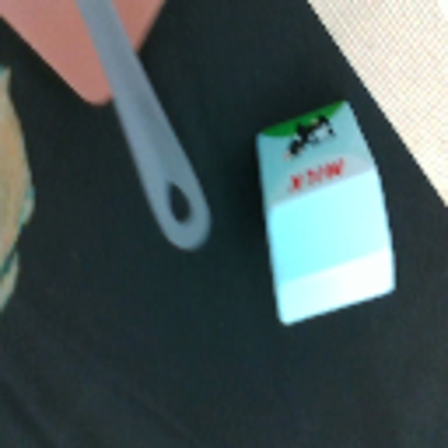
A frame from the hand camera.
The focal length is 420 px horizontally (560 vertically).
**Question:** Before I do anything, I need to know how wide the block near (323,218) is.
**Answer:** about 0.051 m

